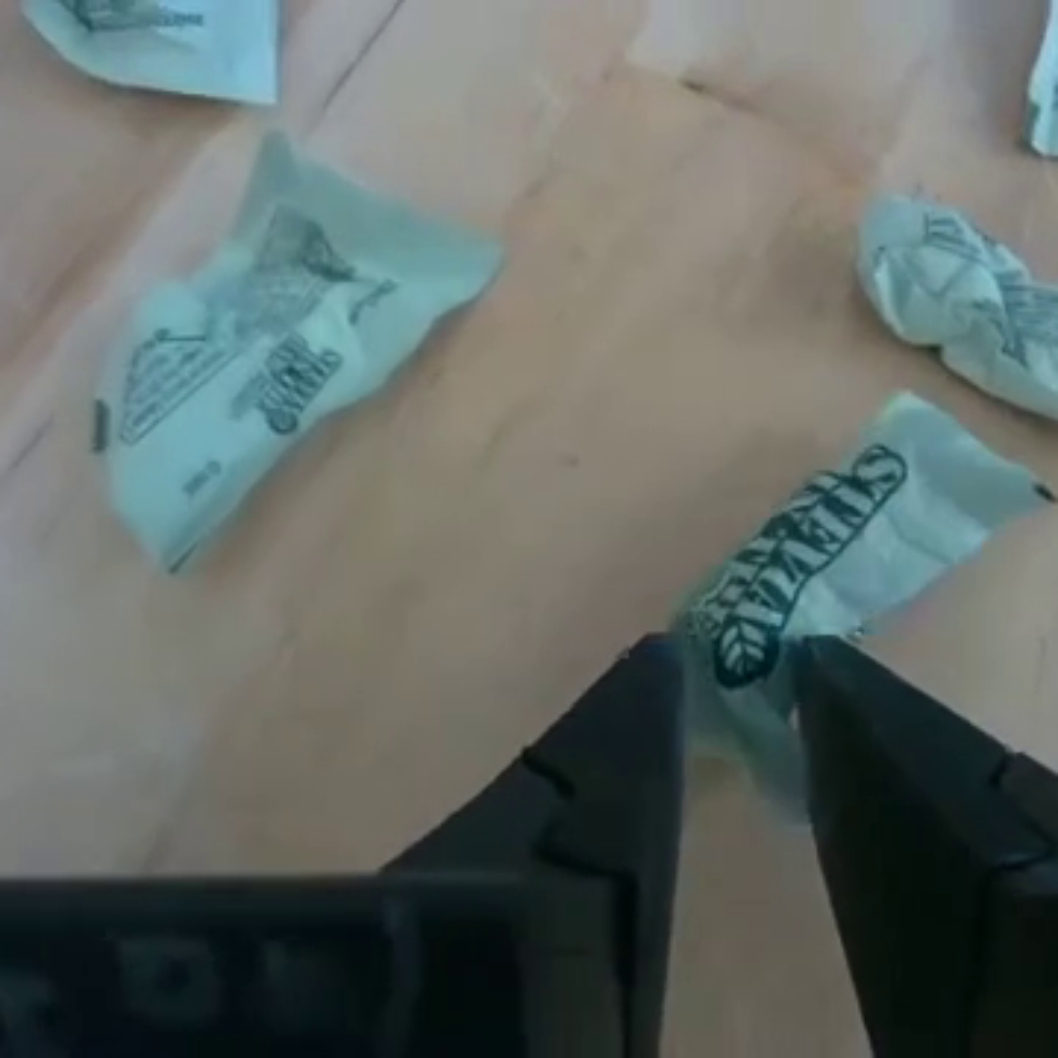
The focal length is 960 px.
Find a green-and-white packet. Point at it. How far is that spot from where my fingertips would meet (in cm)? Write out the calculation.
Where the fingertips would meet: at (761, 686), depth: about 10.9 cm
Green-and-white packet: at (260, 342), depth: about 11.9 cm
Ahead = object depth - fingertip depth = 11.9 - 10.9 = 1.0 cm
Right of the fingertips: about -6.1 cm
Down from the fingertips: about -4.1 cm
Distance = sqrt(ahead^2 + right^2 + down^2) = sqrt(1.0^2 + (-6.1)^2 + (-4.1)^2) = 7.4 cm
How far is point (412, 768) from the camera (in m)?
0.110
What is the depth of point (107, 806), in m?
0.106
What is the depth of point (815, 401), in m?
0.130
